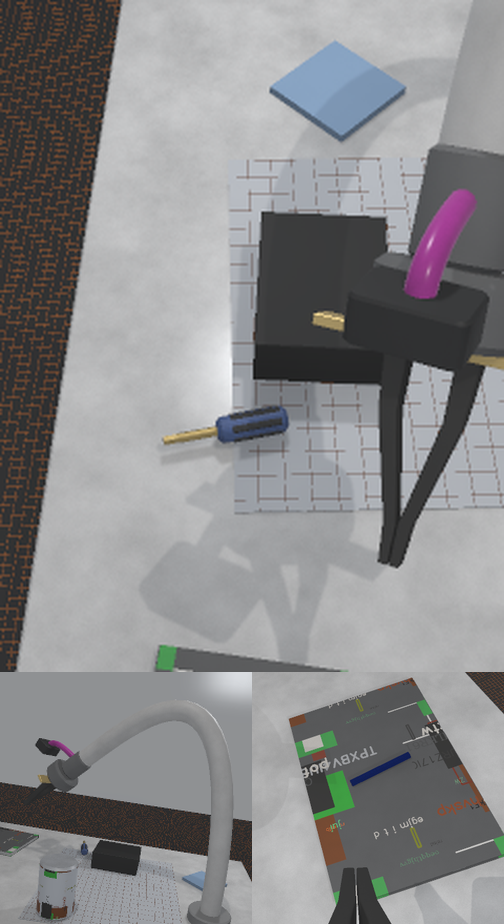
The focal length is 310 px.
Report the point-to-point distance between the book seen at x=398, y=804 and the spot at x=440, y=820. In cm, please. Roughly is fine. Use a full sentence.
The distance separating the book seen at x=398, y=804 and the spot at x=440, y=820 is roughly 4 cm.
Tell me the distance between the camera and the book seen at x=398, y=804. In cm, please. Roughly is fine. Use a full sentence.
The distance from the camera to the book seen at x=398, y=804 is 31 cm.
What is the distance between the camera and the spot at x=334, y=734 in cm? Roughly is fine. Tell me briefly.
The spot at x=334, y=734 sits 35 cm from the camera.
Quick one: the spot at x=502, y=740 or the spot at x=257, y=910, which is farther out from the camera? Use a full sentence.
Of the spot at x=257, y=910 and the spot at x=502, y=740, the camera is farther from the spot at x=502, y=740.
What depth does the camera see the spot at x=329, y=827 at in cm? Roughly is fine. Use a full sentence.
Measured from the camera, the spot at x=329, y=827 is 30 cm away.
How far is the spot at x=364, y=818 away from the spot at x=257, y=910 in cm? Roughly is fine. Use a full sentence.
The distance of the spot at x=364, y=818 from the spot at x=257, y=910 is about 13 cm.
